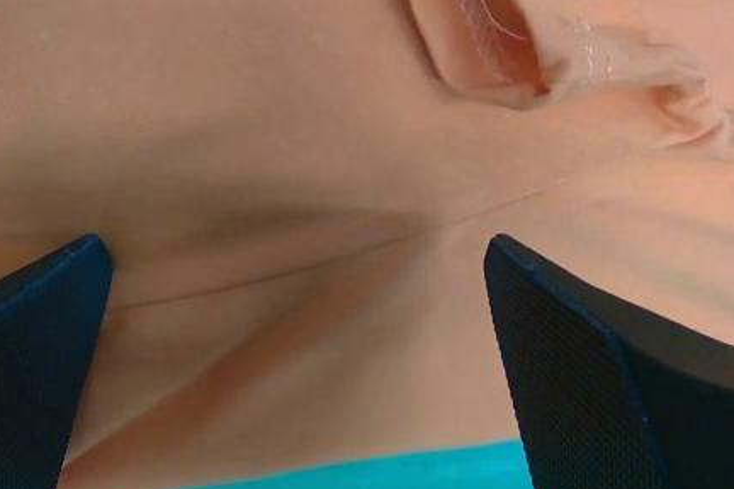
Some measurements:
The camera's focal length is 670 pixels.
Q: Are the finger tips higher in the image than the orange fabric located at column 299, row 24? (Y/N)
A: N
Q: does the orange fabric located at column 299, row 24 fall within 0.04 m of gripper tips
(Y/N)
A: N
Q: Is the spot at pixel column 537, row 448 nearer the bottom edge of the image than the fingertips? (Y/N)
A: Y
